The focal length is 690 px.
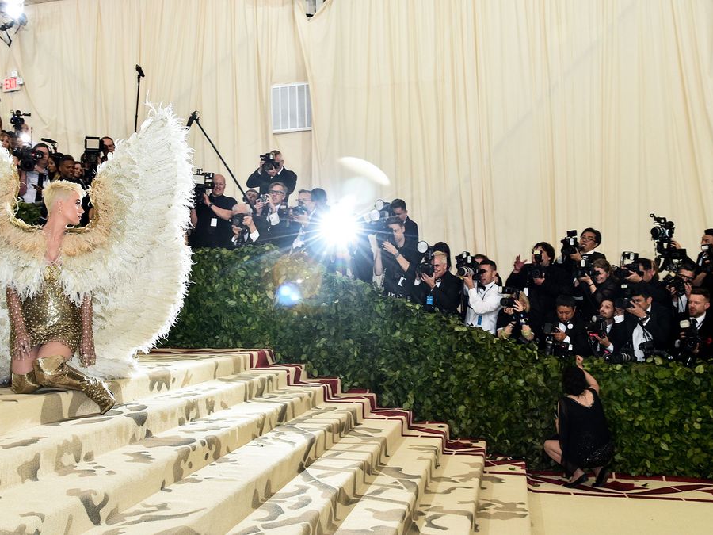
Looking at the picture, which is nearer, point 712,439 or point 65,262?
point 65,262

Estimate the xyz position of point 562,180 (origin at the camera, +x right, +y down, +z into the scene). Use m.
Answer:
(2.73, -1.16, 9.32)

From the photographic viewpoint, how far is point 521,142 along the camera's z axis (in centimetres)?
944

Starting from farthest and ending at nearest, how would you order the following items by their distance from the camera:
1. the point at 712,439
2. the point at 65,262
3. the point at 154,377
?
the point at 712,439, the point at 154,377, the point at 65,262

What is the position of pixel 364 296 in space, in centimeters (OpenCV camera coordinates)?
(7, 26, 628)

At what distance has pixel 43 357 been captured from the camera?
327 centimetres

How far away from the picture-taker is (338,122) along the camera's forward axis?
1001 cm

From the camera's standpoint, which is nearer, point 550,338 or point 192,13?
point 550,338

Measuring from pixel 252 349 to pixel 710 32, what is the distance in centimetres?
709

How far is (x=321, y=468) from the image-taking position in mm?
3894

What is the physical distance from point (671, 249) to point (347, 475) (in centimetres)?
469

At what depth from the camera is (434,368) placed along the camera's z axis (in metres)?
6.10

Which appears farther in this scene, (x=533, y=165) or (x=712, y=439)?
(x=533, y=165)

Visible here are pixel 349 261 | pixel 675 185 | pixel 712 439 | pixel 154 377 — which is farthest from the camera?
pixel 675 185

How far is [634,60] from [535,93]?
1.27m

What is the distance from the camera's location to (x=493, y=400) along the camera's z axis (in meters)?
5.96

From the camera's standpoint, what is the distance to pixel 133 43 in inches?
433

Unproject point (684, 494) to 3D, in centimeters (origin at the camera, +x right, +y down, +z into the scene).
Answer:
(248, 172, 537)

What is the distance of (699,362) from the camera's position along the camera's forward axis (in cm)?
585

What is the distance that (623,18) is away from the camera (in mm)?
9192

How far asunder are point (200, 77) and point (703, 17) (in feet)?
23.1

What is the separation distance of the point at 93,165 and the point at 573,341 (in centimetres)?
610

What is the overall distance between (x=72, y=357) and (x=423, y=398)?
3.48 meters
